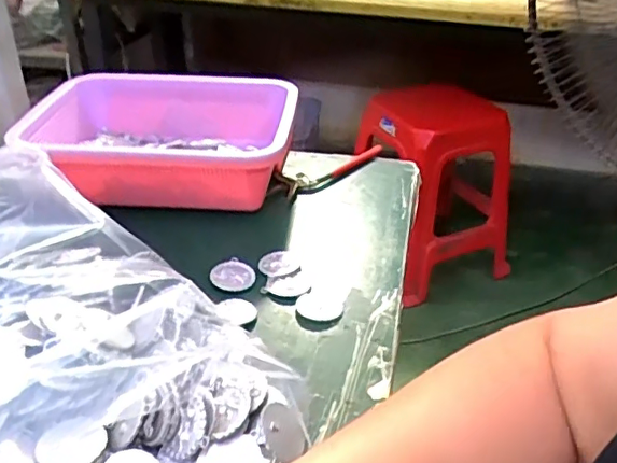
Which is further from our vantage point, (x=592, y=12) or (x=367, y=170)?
(x=592, y=12)

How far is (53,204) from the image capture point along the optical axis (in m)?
0.540

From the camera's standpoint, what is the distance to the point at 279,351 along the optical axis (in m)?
0.446

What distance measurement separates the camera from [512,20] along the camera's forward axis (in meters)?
1.306

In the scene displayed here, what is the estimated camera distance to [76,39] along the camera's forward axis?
170.7 cm

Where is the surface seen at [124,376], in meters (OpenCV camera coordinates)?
(-0.111, 0.087, 0.369)

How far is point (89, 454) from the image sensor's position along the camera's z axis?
1.194ft

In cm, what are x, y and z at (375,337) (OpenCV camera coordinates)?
(5.2, 8.2, 46.9)

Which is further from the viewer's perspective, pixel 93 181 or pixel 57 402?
pixel 93 181

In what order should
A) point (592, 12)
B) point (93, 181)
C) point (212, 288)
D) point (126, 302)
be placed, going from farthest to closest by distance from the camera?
point (592, 12) > point (93, 181) > point (212, 288) > point (126, 302)

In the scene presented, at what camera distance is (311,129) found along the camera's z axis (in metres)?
2.005

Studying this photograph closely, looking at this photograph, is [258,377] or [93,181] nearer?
[258,377]

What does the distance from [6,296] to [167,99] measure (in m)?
0.352

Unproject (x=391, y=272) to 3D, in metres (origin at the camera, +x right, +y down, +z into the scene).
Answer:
(0.073, 0.036, 0.531)

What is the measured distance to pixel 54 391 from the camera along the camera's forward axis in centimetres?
36.2

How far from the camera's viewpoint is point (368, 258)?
0.543 m

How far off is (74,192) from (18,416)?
0.195 m

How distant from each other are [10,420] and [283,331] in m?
0.193

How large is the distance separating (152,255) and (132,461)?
0.587 ft

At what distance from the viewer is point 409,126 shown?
146.5 centimetres

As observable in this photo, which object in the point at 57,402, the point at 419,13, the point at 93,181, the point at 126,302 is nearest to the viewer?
the point at 57,402

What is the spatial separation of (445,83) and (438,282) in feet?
1.869

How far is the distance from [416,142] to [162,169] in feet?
3.188
